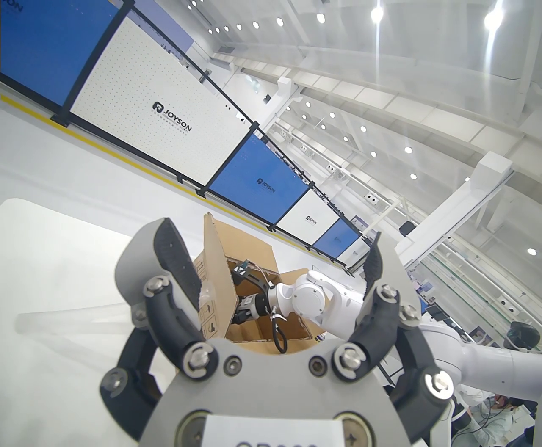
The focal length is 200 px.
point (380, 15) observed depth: 6.476 meters
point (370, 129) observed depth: 9.542 meters
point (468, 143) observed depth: 6.648 meters
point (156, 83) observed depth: 1.836 meters
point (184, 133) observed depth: 2.211 meters
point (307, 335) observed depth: 0.568 meters
